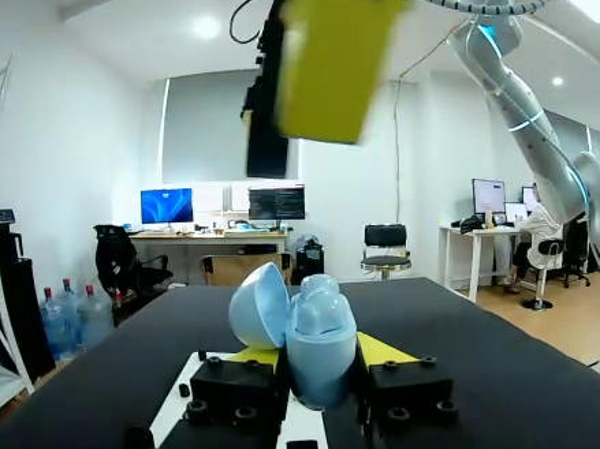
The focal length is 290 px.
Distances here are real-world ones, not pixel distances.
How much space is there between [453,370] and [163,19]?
262.9cm

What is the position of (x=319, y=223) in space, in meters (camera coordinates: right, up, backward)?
(0.187, 0.014, -2.825)

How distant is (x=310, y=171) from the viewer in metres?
2.814

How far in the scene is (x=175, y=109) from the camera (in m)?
2.790

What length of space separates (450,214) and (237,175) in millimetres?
2183

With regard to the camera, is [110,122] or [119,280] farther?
[110,122]

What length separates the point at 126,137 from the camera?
2526 mm

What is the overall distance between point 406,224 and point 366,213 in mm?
446

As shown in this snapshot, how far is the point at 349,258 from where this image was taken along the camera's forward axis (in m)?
2.830

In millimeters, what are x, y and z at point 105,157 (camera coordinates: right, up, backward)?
(-1858, 632, -2239)

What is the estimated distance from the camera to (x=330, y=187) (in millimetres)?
2819

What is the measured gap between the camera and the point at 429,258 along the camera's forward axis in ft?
8.915

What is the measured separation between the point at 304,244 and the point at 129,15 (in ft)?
8.245

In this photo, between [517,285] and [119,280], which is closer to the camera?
[119,280]

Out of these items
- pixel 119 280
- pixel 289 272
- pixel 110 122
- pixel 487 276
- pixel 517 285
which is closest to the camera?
pixel 289 272

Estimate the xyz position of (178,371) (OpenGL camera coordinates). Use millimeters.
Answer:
(-155, -183, -303)

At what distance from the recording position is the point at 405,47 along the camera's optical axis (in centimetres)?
216.0

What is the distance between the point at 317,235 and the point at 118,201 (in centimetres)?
206.2

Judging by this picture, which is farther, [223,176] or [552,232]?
[223,176]

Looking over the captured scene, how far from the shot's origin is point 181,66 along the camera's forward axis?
8.215ft

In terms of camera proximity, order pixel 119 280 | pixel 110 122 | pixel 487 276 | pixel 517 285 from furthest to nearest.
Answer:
pixel 487 276 > pixel 517 285 > pixel 110 122 > pixel 119 280

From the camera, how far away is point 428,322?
42.7 cm

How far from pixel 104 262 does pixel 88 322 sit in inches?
19.42
